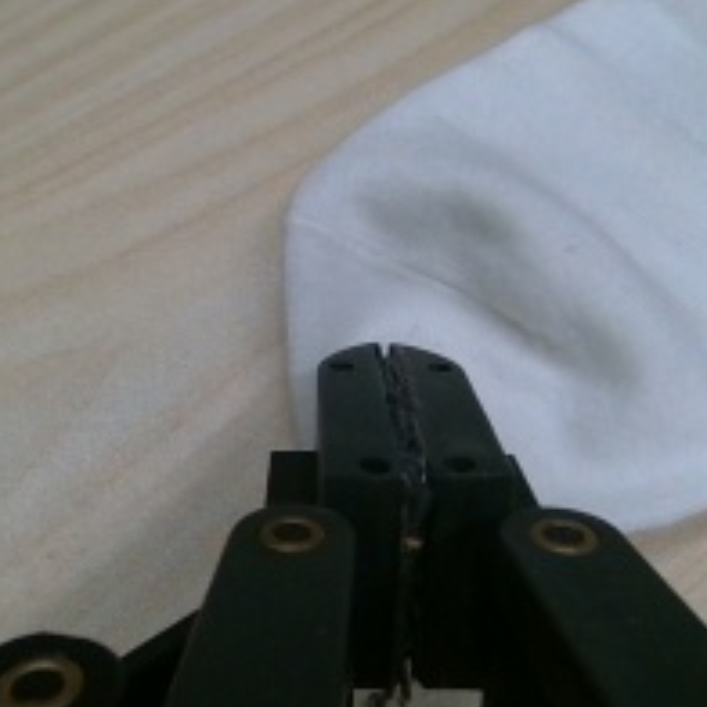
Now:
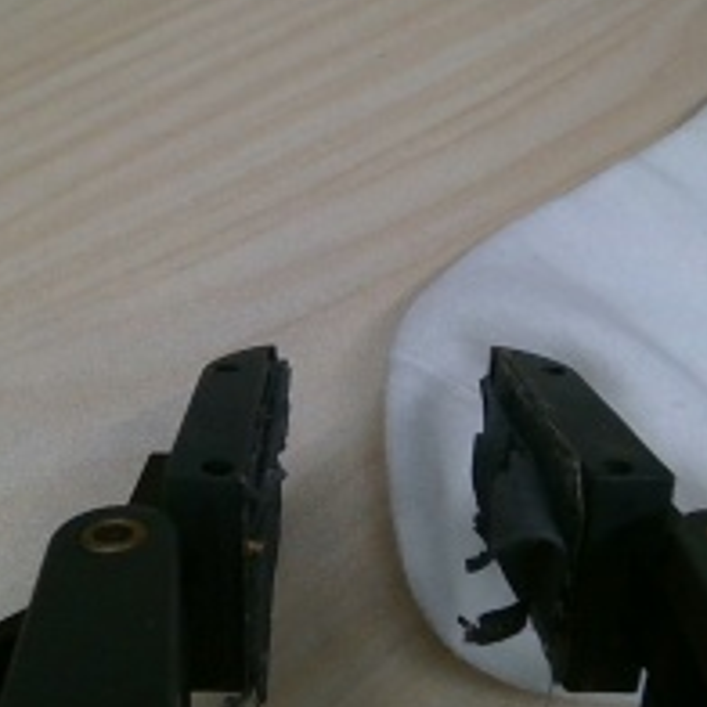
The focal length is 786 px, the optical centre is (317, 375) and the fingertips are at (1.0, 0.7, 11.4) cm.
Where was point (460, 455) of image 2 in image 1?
[360, 316]
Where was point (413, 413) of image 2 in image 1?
[310, 275]
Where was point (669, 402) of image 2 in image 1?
[562, 247]
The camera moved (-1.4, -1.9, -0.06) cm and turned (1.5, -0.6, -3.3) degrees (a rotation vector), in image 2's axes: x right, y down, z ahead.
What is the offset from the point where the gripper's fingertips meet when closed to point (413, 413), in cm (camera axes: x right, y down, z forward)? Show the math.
In image 1: (310, 275)
Lens distortion: small
Without the rotation = (310, 275) rotated by (-1.5, 0.6, 3.3) degrees = (323, 296)
Shift in y = 296 - 413 = -117 px
Pixels from centre = 296 - 375 = -79 px
Depth = (focal length * move down - pixels from centre * move ahead) / shift = (786 * (-1.9) - (-79) * (-0.06)) / (-117) = (-1493.4 - 4.74) / (-117) = -1498.14 / (-117) = 12.8 cm
Right of the camera = (x - centre x) * depth / focal length = (413 - 317) * 12.8 / 786 = 1.6 cm
Down from the camera = (y - centre y) * depth / focal length = (413 - 375) * 12.8 / 786 = 0.6 cm
Offset = (right, down, depth) - fingertips = (1.6, 0.6, 12.8) - (1.0, 0.7, 11.4) = (0.6, -0.1, 1.4) cm
Is that point where the fingertips would close? maybe
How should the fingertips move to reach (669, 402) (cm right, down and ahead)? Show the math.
In image 1: (562, 247)
Lens distortion: small
Without the rotation = (562, 247) rotated by (-1.5, 0.6, 3.3) degrees = (577, 282)
Shift in y = 282 - 402 = -120 px
Pixels from centre = 282 - 375 = -93 px
Depth = (focal length * move down - pixels from centre * move ahead) / shift = (786 * (-1.9) - (-93) * (-0.06)) / (-120) = (-1493.4 - 5.58) / (-120) = -1498.98 / (-120) = 12.5 cm
Right of the camera = (x - centre x) * depth / focal length = (669 - 317) * 12.5 / 786 = 5.6 cm
Down from the camera = (y - centre y) * depth / focal length = (402 - 375) * 12.5 / 786 = 0.4 cm
Offset = (right, down, depth) - fingertips = (5.6, 0.4, 12.5) - (1.0, 0.7, 11.4) = (4.6, -0.3, 1.1) cm
Is that point where the fingertips would close? maybe
